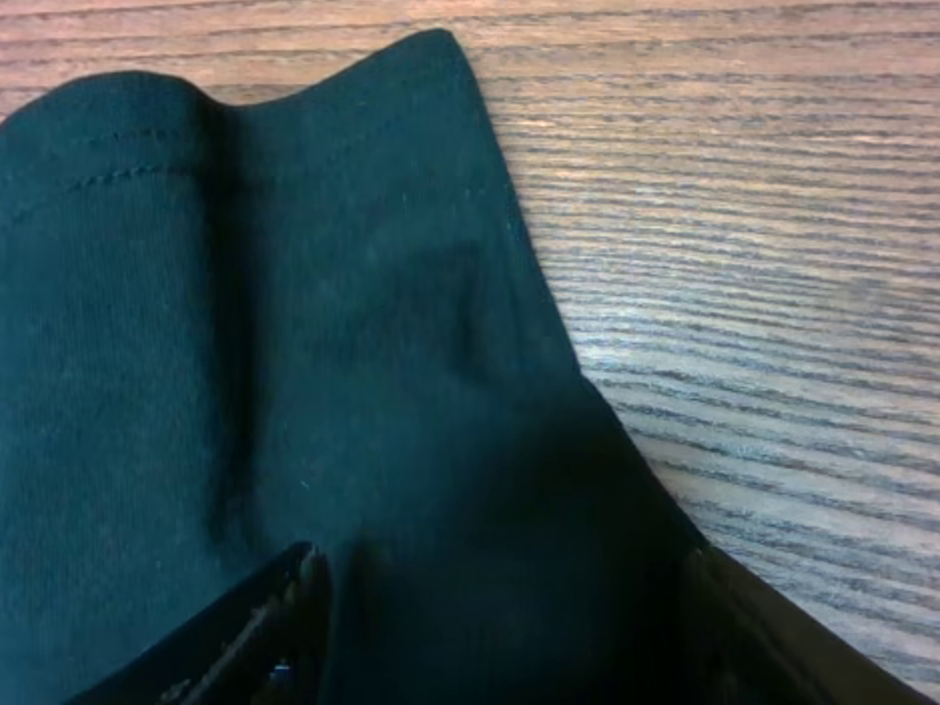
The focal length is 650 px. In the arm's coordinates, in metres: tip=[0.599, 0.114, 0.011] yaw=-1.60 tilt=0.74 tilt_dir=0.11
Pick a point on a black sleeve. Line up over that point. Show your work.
Black sleeve: pixel (227, 327)
Spot straight below the gripper: (507, 577)
Gap right in the picture ~ -0.048 m
Gap up in the picture ~ 0.041 m
Picture right, in the arm's axes = (cos(yaw), sin(yaw)) = (cos(-1.60), sin(-1.60)) = (-0.029, -1.000)
Picture up, in the arm's axes = (-sin(yaw), cos(yaw)) = (1.000, -0.029)
Move = gap right * picture right + gap up * picture up = -0.048 * (-0.029, -1.000) + 0.041 * (1.000, -0.029) = (0.042, 0.047) m
Goal = tip + move = (0.599, 0.114) + (0.042, 0.047) = (0.641, 0.161) m
Distance to move = sqrt(0.042**2 + 0.047**2) = 0.063 m
Already lined up (within 0.02 m)? 0.063 >= 0.02, so no
